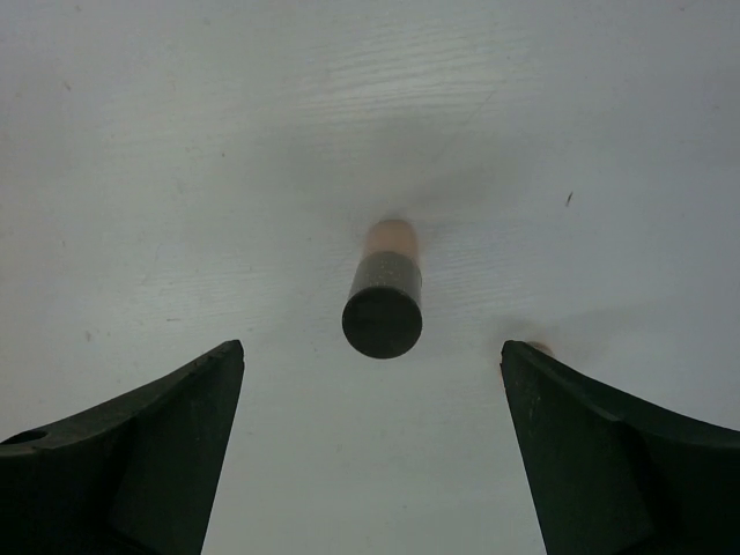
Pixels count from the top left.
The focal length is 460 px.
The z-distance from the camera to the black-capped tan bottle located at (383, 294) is 0.164 m.
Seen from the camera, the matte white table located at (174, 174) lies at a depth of 0.266 m.
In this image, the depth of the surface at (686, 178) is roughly 0.255 m.
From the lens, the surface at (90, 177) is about 0.269 m away.
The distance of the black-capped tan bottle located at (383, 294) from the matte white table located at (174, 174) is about 0.172 m.
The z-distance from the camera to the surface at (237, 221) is 0.274 m.
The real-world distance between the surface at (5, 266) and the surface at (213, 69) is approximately 0.189 m.
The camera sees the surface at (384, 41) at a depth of 0.238 m.
